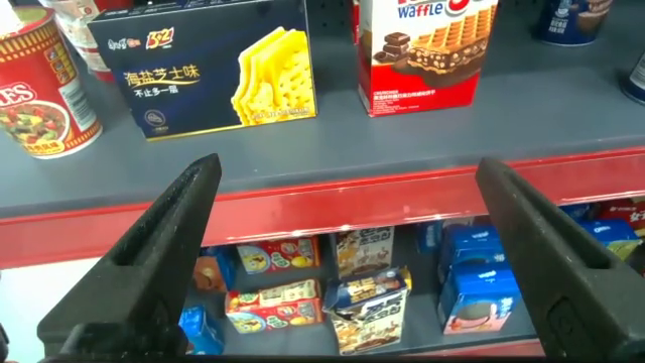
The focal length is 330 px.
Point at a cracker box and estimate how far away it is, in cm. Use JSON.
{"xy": [207, 58], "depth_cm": 26.3}
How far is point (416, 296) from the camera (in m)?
0.609
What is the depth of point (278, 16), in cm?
25.0
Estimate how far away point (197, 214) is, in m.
0.104
